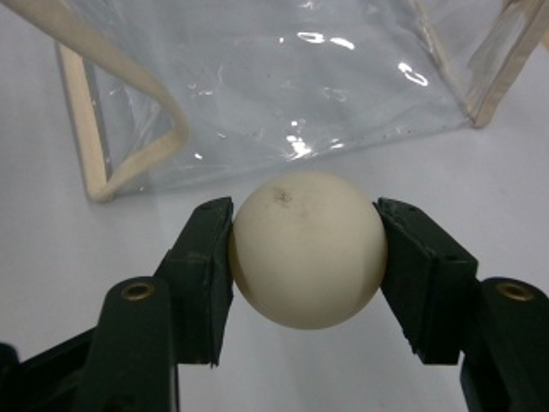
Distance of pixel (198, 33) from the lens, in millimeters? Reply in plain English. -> The range from the camera to pixel (198, 33) is 249 mm.
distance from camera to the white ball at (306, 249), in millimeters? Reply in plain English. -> The distance between the lens and the white ball at (306, 249) is 66 mm.
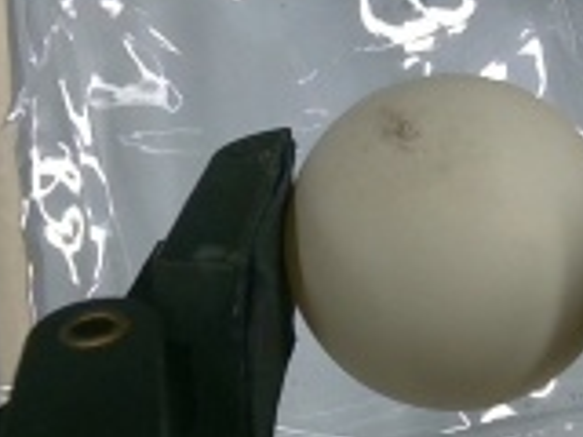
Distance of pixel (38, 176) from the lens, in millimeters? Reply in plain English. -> The range from the camera to pixel (38, 176) is 275 mm.
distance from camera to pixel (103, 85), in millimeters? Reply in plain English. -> The distance between the lens and pixel (103, 85) is 284 mm.
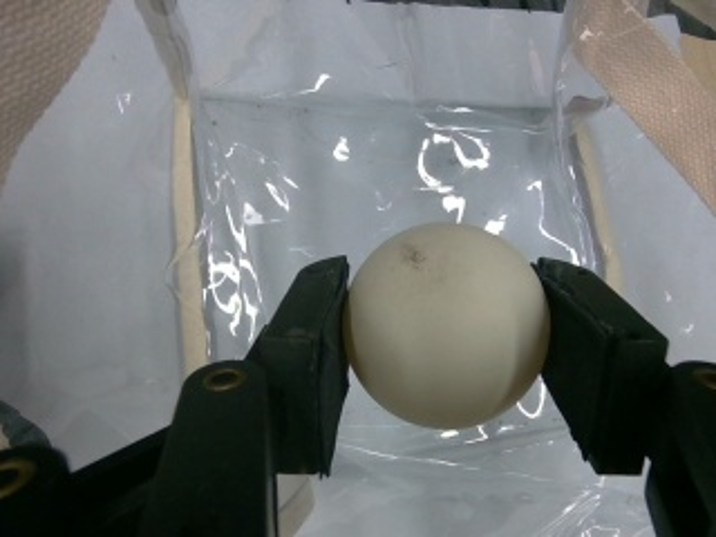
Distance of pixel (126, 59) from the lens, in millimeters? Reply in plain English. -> The range from the camera to pixel (126, 59) is 277 mm.
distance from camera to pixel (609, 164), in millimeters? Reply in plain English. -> The distance between the lens and pixel (609, 164) is 304 mm.
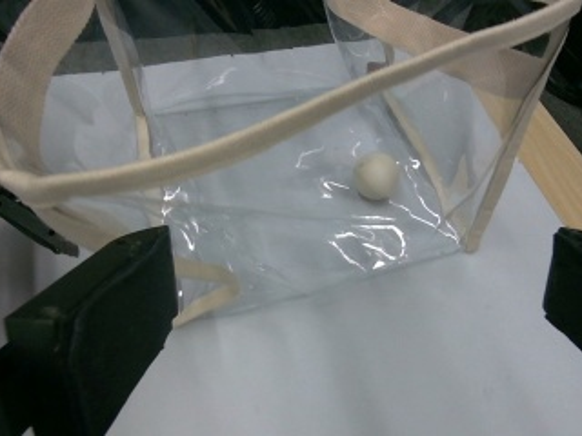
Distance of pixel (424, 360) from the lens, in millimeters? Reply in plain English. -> The range from the camera to pixel (424, 360) is 275 mm.
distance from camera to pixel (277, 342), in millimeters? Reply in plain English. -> The distance between the lens and pixel (277, 342) is 280 mm.
